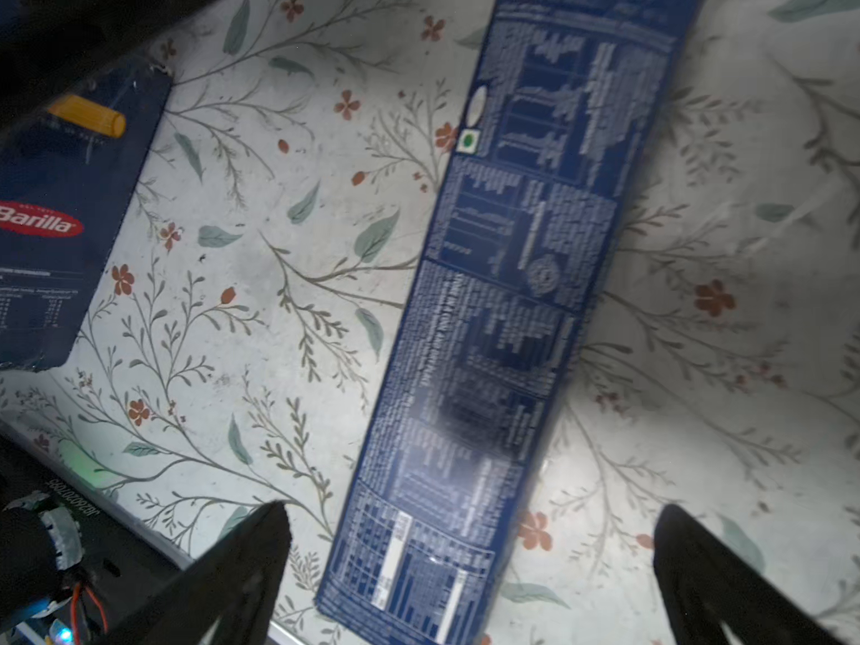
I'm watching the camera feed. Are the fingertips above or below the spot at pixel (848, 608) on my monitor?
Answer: above
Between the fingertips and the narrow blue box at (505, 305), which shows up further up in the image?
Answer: the narrow blue box at (505, 305)
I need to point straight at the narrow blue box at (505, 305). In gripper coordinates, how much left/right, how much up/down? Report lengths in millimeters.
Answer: 11 millimeters to the right, then 28 millimeters up
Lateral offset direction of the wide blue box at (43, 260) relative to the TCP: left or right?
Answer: left
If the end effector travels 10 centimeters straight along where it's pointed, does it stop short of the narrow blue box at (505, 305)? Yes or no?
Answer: no
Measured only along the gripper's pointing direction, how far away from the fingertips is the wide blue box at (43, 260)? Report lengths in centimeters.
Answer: 13.1 centimeters
